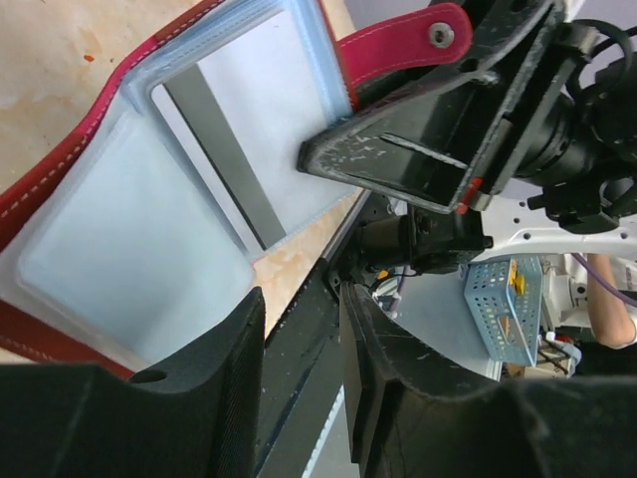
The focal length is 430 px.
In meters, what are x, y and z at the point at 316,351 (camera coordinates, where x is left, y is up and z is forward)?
(0.003, -0.117, 0.451)

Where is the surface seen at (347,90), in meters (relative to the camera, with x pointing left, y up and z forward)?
(-0.012, 0.060, 0.174)

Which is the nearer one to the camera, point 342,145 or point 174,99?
point 174,99

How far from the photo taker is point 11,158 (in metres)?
0.250

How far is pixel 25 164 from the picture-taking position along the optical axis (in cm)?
25.6

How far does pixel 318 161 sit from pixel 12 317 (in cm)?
11.5

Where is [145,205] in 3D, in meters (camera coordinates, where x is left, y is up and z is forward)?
(0.057, 0.011, 0.140)

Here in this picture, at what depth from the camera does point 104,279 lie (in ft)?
0.421

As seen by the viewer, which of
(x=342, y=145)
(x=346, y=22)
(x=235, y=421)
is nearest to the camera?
(x=235, y=421)

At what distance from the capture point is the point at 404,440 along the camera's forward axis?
0.194 feet

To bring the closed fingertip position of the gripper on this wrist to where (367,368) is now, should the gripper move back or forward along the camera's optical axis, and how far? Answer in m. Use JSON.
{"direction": "back", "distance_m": 0.059}

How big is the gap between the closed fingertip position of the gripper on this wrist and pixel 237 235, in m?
0.051

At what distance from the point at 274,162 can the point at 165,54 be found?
0.056m

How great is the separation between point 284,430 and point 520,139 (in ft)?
1.055

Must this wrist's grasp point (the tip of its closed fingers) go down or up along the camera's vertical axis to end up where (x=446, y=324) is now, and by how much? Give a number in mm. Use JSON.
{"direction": "down", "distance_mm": 127}

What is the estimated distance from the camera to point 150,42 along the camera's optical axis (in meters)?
0.138

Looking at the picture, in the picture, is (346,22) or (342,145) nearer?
(342,145)

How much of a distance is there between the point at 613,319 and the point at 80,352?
1.395 m

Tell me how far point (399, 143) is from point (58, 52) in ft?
0.800

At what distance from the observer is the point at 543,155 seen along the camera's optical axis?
236 mm

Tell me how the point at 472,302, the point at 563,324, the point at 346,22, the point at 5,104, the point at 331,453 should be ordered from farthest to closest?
the point at 563,324
the point at 472,302
the point at 346,22
the point at 331,453
the point at 5,104

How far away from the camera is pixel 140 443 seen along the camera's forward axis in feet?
0.141

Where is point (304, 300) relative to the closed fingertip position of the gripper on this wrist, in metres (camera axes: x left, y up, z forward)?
(0.012, -0.045, 0.303)

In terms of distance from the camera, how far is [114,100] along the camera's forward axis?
13.1cm

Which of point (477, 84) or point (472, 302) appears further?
point (472, 302)

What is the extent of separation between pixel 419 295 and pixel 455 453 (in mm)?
646

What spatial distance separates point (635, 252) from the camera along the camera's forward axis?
1.470ft
